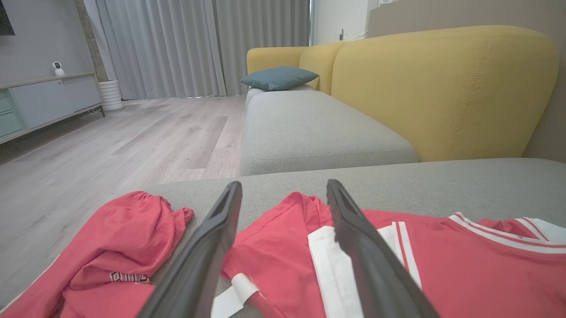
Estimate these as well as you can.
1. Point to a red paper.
not in the image
2. Is a yellow backrest in the frame? Yes or no?
yes
3. Point to any garment.
column 442, row 273
